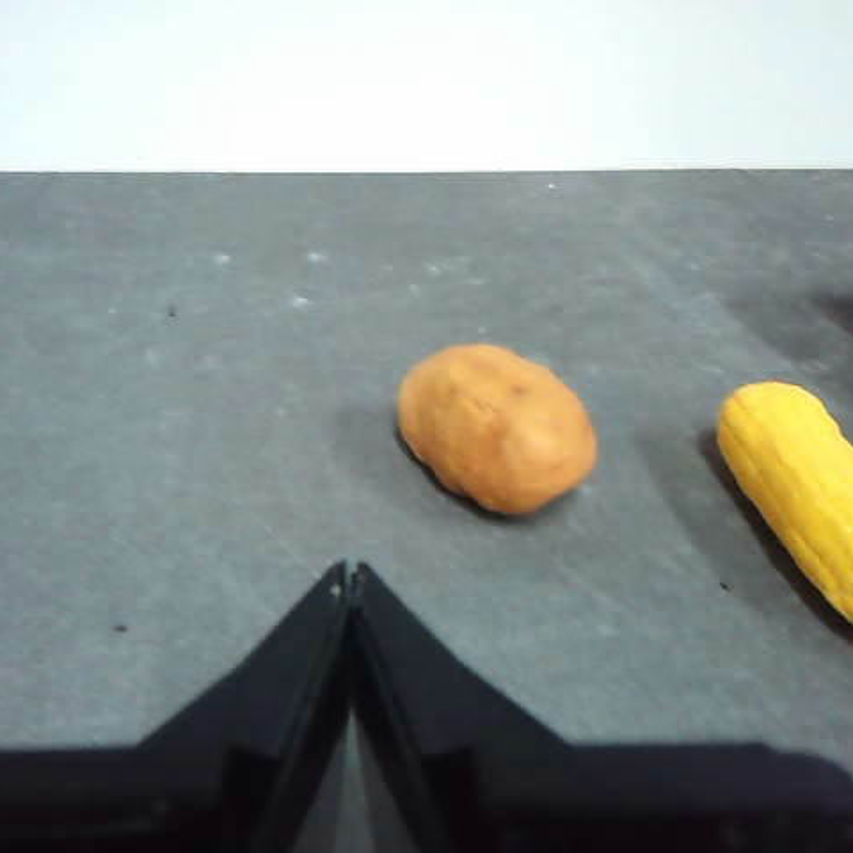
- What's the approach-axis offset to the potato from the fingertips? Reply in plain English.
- The approach-axis offset between the TCP and the potato is 0.164 m.
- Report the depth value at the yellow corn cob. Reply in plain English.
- The distance between the lens and the yellow corn cob is 0.294 m.
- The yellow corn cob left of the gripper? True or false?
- false
